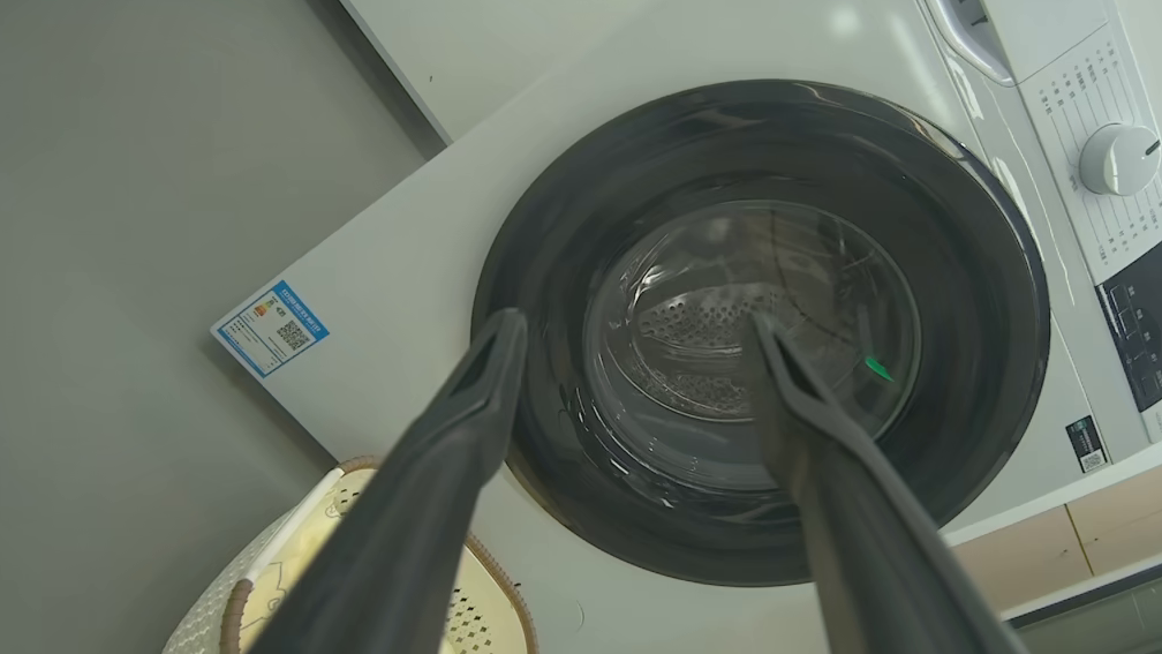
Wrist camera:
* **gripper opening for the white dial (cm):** 6.2
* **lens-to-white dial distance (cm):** 42.3
